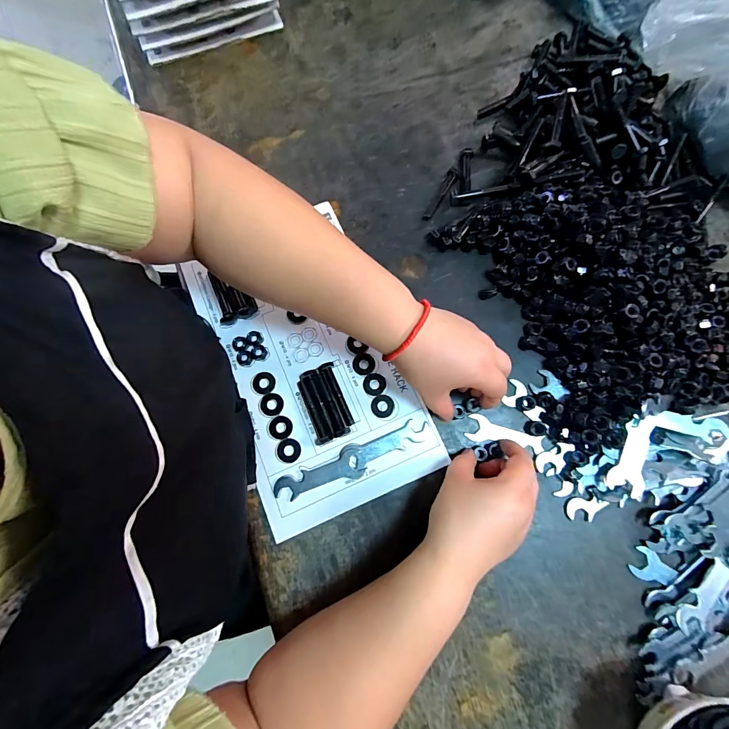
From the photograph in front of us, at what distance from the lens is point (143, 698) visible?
16.0cm

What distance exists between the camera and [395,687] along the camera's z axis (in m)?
0.252

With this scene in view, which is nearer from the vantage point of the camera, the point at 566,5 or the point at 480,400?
the point at 480,400

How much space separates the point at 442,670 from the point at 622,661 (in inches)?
6.41

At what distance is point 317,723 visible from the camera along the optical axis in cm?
23.5

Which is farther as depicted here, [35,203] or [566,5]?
[566,5]

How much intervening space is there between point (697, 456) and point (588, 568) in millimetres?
151

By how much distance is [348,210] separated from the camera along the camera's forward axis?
436mm

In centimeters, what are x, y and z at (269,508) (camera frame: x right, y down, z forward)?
(-9.4, 14.3, 35.2)

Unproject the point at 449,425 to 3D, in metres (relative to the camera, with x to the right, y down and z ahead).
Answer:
(0.090, 0.064, 0.375)

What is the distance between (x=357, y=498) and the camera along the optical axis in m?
0.356

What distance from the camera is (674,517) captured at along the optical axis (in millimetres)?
336

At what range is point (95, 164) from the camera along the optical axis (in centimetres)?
19.9

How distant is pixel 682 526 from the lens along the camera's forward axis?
1.095 feet

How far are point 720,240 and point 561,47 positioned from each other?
317 millimetres

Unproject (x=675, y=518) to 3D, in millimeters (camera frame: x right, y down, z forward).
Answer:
(294, 146, 336)

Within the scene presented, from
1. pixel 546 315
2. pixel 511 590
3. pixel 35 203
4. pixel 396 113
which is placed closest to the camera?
pixel 35 203

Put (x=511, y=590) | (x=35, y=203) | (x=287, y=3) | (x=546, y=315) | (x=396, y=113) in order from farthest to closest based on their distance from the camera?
(x=287, y=3) > (x=396, y=113) > (x=546, y=315) > (x=511, y=590) > (x=35, y=203)

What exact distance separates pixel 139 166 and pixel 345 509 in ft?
1.058

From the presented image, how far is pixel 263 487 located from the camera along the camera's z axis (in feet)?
1.168

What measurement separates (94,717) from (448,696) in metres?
0.302

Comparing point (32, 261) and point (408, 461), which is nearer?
point (32, 261)

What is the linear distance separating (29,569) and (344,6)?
709 mm
